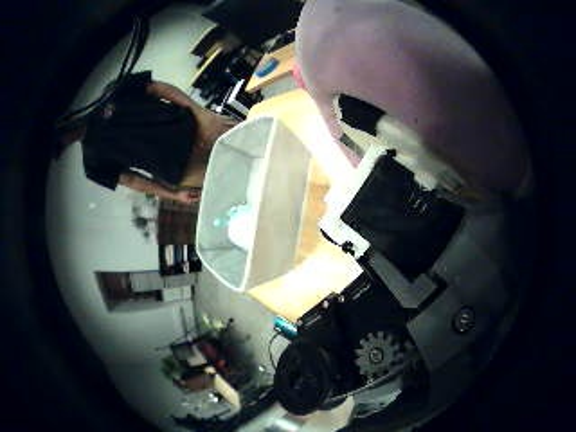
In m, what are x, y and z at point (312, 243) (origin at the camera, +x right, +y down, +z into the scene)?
(0.066, 0.076, 0.318)

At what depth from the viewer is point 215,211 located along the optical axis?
375 mm

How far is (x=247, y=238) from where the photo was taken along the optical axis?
324mm

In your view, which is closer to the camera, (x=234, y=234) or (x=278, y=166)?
(x=278, y=166)

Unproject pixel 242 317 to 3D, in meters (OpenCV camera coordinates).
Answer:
(-0.582, 1.437, 1.509)

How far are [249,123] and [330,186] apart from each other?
9.23 inches

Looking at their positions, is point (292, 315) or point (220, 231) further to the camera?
point (220, 231)

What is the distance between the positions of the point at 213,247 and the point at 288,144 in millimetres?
354

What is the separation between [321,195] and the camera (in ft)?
1.04

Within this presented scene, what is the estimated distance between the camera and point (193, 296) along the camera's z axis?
2.46 metres

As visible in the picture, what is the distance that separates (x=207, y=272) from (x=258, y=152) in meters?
2.47

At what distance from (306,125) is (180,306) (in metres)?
3.79

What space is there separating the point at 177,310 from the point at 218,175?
356.4 centimetres

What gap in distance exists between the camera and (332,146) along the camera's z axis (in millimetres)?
310

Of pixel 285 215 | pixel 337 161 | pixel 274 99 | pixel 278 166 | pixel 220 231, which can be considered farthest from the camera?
pixel 274 99

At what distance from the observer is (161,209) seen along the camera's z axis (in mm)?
1516

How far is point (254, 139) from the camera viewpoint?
0.33 m

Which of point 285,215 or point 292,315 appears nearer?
point 285,215

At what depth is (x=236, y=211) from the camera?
35.5cm

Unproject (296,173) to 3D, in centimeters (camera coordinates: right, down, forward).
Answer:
(2.4, -8.3, 28.5)

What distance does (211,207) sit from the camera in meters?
0.36

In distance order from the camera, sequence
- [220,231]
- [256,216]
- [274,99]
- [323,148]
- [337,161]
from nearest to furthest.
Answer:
[256,216]
[337,161]
[323,148]
[220,231]
[274,99]

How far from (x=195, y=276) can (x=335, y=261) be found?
10.132 feet
